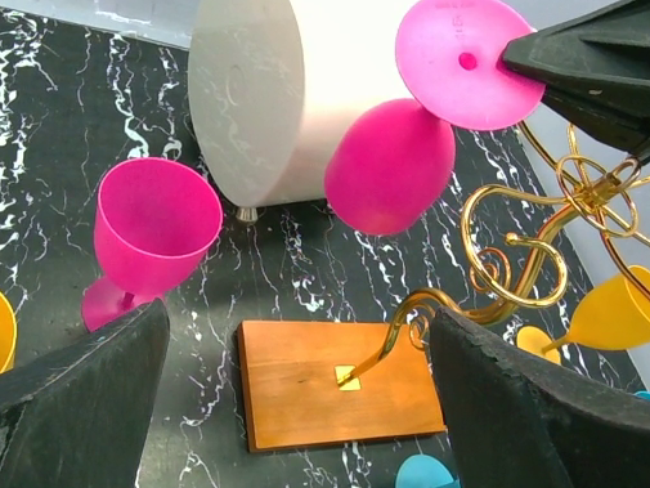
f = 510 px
camera depth of the surface at [326, 280]: 581 mm
the surface at [115, 407] z-depth: 108 mm
the surface at [213, 272] to the surface at [366, 451] straight line: 235 mm
